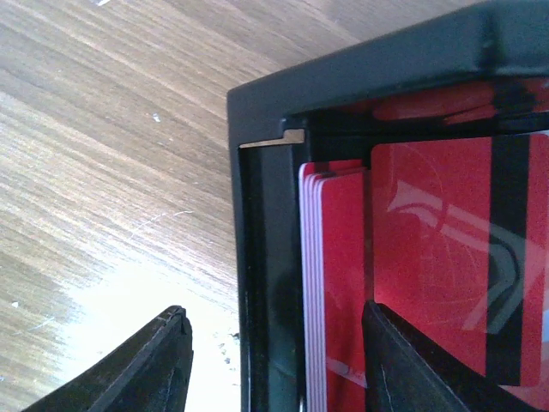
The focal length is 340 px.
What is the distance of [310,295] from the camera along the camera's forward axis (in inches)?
3.18

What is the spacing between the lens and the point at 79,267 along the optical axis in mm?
126

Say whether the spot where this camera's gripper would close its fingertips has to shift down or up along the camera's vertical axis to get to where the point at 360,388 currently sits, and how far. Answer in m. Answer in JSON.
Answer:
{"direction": "down", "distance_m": 0.017}

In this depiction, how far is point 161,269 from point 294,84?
0.289ft

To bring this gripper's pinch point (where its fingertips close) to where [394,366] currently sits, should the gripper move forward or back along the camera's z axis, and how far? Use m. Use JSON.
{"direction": "back", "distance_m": 0.022}

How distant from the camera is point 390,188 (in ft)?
0.326

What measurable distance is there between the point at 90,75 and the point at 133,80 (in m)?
0.015

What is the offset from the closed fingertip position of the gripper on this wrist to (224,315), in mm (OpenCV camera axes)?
(-20, 9, 34)

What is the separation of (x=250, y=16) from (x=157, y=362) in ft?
0.357

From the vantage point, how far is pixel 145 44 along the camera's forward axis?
115mm

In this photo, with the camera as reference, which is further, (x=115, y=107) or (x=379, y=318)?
(x=115, y=107)

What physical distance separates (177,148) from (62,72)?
1.88 inches

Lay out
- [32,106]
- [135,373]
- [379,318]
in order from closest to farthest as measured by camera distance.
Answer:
[135,373] → [379,318] → [32,106]

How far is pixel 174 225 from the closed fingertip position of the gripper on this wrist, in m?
0.054

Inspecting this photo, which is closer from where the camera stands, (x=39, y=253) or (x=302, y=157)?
(x=302, y=157)

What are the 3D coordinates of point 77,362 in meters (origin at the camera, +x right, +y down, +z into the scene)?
(-0.079, 0.062, 0.132)

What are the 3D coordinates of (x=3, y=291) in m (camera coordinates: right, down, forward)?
(-0.104, 0.032, 0.127)

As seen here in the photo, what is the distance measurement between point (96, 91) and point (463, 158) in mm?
122

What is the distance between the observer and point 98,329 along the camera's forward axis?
13.0 centimetres

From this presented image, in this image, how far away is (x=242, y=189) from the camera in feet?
0.289

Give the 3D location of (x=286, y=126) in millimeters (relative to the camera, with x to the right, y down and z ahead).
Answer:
(2, -18, 75)

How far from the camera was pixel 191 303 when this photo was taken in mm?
128

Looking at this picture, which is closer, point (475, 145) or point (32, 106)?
point (475, 145)

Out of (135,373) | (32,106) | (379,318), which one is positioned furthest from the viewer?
(32,106)

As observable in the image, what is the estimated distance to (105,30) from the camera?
11.4cm

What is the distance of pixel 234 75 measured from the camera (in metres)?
0.117

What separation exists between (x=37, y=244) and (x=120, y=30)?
0.274 ft
